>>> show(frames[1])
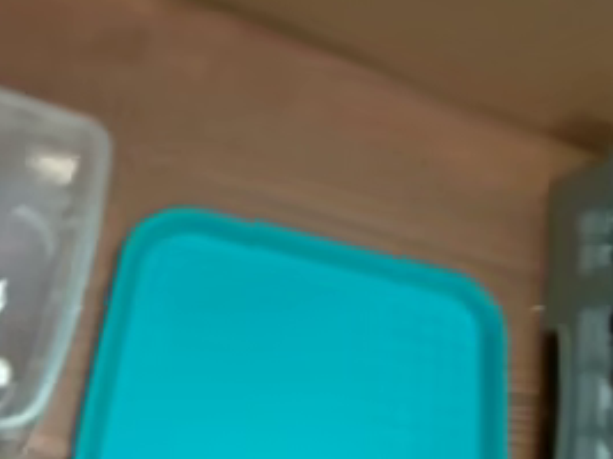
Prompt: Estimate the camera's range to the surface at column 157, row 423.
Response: 495 mm

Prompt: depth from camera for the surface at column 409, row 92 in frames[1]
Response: 697 mm

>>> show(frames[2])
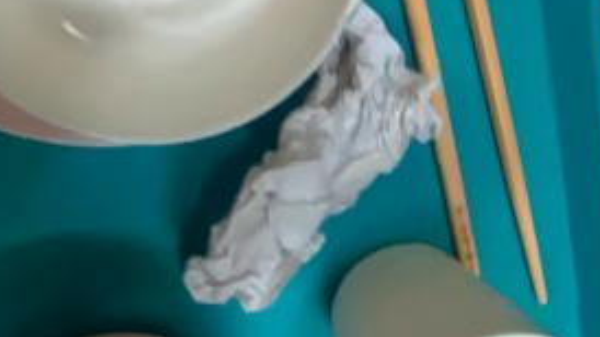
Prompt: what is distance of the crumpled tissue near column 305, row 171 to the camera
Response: 223 mm

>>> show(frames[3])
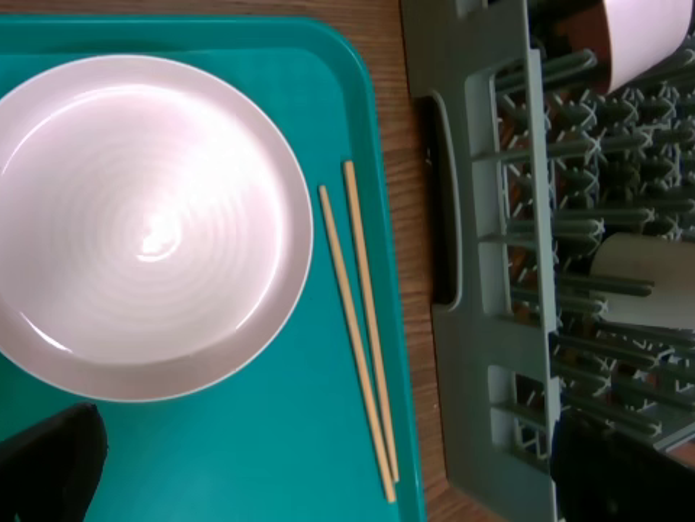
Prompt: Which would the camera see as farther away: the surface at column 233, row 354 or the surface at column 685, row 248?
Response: The surface at column 685, row 248

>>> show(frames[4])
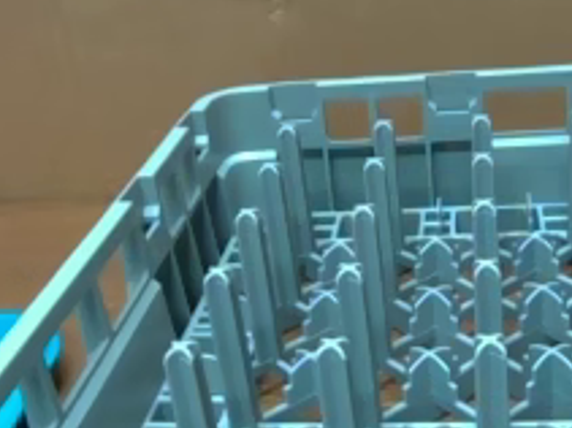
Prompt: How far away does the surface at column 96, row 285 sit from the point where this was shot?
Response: 366 mm

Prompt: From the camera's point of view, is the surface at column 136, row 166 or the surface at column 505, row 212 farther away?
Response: The surface at column 136, row 166

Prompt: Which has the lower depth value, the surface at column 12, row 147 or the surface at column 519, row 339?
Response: The surface at column 519, row 339

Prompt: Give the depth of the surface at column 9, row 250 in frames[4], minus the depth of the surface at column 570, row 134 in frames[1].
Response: -104 mm

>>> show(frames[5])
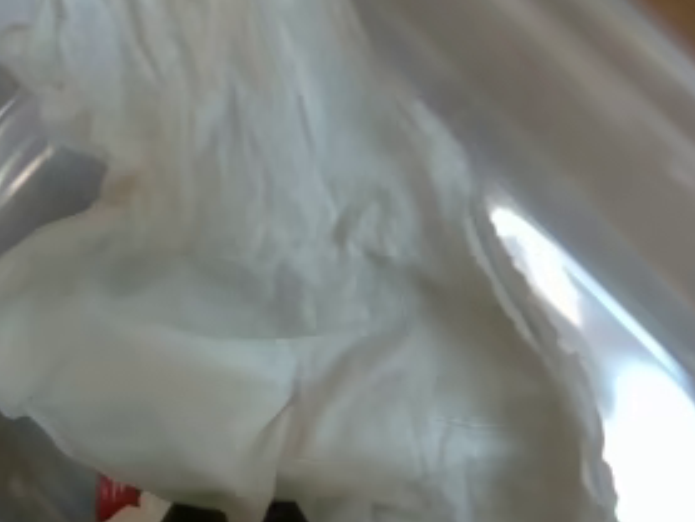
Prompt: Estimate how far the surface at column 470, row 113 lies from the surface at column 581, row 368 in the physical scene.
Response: 85 mm

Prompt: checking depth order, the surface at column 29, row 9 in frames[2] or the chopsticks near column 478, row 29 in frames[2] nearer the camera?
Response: The surface at column 29, row 9 in frames[2]

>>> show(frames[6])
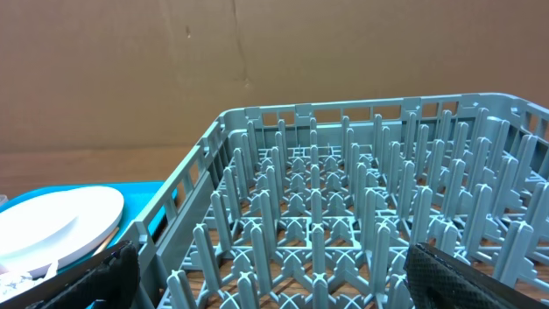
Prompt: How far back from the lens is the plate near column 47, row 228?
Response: 342 mm

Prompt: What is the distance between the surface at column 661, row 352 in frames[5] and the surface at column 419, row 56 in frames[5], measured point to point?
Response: 120 mm

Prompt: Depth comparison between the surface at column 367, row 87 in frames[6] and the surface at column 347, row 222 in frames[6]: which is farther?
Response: The surface at column 367, row 87 in frames[6]

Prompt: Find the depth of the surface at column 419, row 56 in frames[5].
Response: 263 mm

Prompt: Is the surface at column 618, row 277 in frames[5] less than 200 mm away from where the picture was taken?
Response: Nope

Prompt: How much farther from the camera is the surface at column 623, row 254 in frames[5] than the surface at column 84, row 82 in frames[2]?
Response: 53 mm

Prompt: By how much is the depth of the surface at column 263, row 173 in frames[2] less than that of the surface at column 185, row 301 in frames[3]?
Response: 51 mm

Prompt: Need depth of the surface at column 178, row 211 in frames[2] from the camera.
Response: 263 mm

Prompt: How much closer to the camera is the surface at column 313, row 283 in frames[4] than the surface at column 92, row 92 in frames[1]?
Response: 78 mm

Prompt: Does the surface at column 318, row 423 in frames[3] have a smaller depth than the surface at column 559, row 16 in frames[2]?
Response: Nope

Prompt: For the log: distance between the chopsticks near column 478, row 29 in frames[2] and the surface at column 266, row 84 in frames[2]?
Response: 94 mm

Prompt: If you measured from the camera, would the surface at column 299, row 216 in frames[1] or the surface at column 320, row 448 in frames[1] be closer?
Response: The surface at column 320, row 448 in frames[1]

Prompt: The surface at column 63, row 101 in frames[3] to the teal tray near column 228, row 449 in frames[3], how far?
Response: 223 mm

